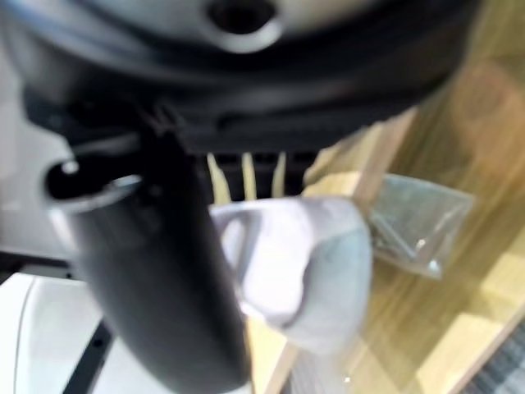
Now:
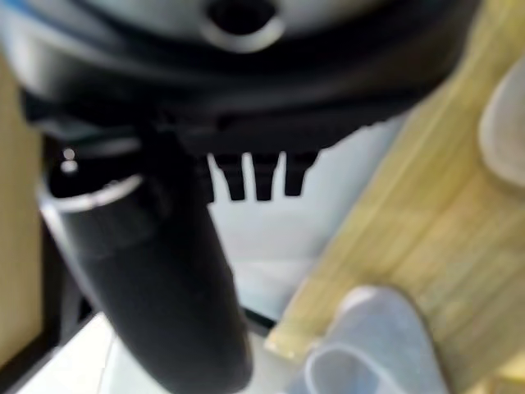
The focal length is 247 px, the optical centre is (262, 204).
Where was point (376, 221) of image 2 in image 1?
hidden
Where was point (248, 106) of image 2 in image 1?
on the gripper
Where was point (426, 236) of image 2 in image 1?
hidden
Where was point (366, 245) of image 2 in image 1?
hidden
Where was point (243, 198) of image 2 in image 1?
on the gripper
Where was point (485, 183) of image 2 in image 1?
hidden
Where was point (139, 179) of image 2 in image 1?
on the gripper
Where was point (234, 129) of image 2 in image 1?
on the gripper
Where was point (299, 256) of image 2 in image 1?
hidden
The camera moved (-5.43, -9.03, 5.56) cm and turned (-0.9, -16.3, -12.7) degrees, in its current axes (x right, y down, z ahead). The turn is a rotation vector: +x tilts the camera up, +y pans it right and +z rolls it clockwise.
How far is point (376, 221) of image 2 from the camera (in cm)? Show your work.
In image 1: hidden, so can't triangulate
Depth by eye ≈ 28.6 cm
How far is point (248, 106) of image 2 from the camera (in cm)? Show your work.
In image 1: it moves with the camera, so can't triangulate
Depth by eye ≈ 5.2 cm
